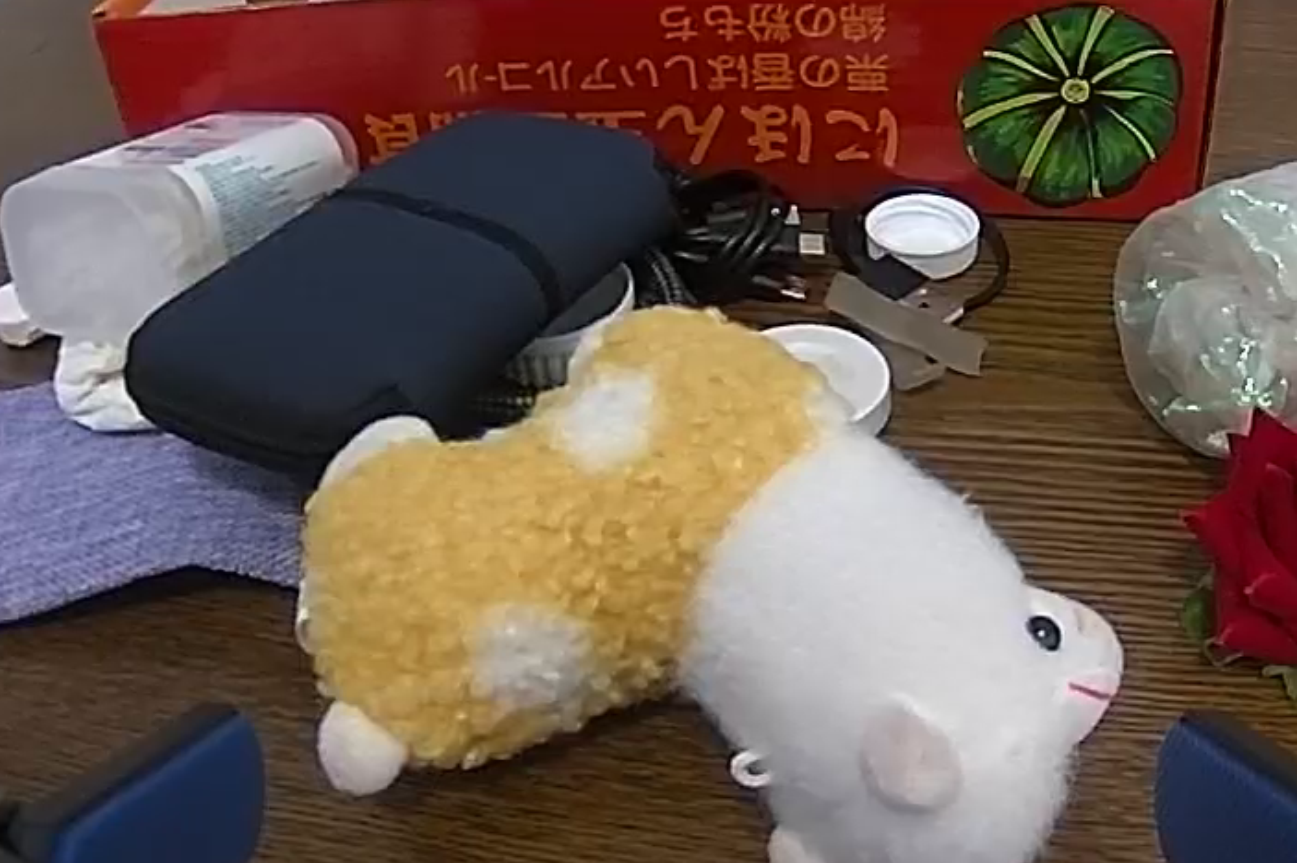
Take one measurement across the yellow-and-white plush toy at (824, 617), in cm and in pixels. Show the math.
Real size: about 13.9 cm
Opposite edges: (308, 503), (1118, 683)
Size in the image = sqrt((1118 - 308)^2 + (683 - 503)^2) = 830 px
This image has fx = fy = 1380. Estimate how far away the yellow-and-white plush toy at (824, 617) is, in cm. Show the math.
Distance from the camera = focal length * real size / size in the image = 1380 * 13.9 / 830 = 23.1 cm
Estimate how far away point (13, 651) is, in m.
0.274
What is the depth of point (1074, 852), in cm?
21.7
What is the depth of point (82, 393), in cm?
32.2
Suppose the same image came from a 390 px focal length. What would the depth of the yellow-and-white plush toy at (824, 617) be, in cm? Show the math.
Distance from the camera = focal length * real size / size in the image = 390 * 13.9 / 830 = 6.5 cm
